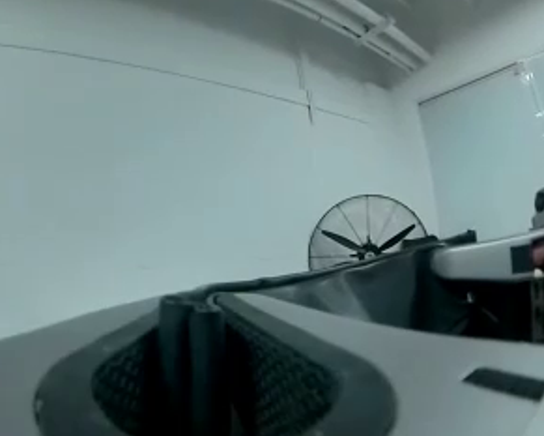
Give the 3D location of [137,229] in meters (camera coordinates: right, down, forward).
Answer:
(-0.672, 0.078, 1.339)

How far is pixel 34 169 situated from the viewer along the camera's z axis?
1.011m

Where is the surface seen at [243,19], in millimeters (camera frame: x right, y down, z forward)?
(-159, -1570, 1896)

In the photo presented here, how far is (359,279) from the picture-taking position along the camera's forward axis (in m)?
0.188

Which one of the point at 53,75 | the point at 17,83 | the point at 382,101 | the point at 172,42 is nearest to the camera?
the point at 17,83

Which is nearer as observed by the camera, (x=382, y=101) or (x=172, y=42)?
(x=172, y=42)

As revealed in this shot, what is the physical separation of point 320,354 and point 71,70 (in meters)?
1.671

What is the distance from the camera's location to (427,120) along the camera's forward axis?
285.0cm

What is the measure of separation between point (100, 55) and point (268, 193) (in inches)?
53.66

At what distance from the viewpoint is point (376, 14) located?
193.0cm

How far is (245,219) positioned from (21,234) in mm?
1232

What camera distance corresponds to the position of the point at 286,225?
6.458 feet

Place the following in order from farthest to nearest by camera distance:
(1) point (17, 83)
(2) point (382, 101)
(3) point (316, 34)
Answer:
(2) point (382, 101), (3) point (316, 34), (1) point (17, 83)

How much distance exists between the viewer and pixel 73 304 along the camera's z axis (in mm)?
1127

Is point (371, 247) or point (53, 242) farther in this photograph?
point (371, 247)

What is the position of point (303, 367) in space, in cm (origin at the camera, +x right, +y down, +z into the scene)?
(1.0, 4.3, 8.2)

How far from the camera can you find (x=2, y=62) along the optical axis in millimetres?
859

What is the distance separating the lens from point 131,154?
1.323m

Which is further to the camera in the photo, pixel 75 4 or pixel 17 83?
pixel 75 4

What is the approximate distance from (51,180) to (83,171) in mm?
164

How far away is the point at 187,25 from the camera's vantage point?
1575 mm

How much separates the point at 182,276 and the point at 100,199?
0.595 meters

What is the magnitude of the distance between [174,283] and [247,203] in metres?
0.656
